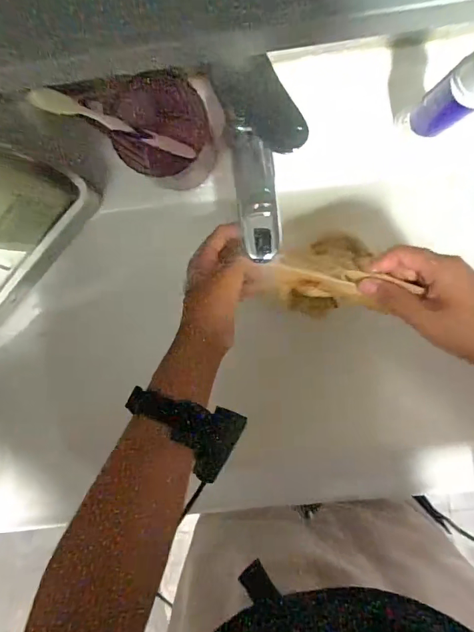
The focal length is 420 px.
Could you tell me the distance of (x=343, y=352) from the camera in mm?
581

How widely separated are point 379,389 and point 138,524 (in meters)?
0.35

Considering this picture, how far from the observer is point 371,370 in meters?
0.56

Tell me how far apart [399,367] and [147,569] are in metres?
0.37

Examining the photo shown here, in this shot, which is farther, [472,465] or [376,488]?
[376,488]

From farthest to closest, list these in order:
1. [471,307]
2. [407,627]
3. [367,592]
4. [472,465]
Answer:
[472,465] → [367,592] → [407,627] → [471,307]

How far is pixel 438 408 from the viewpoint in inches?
20.16

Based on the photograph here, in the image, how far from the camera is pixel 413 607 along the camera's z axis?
1.309 feet

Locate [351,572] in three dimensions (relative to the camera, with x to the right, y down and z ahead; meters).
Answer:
(0.120, 0.271, 0.444)

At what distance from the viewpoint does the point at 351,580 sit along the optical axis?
1.428 feet

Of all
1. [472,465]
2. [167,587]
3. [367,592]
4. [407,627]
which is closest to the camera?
[407,627]

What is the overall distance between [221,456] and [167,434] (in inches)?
2.44

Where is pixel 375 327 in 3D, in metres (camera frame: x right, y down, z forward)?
(0.182, 0.015, 0.554)

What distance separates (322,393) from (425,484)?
0.550ft

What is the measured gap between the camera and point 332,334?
0.58m

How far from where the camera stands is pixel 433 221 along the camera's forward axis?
51.1cm

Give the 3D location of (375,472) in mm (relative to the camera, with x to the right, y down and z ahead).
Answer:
(184, 207, 560)

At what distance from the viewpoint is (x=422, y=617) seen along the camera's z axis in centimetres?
39.0

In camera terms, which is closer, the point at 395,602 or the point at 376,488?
the point at 395,602

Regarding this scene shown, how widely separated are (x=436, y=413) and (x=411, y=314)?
0.693 ft

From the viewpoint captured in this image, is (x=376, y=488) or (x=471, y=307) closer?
(x=471, y=307)

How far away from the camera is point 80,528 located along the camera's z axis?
1.027 feet

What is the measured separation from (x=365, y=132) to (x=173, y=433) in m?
0.38
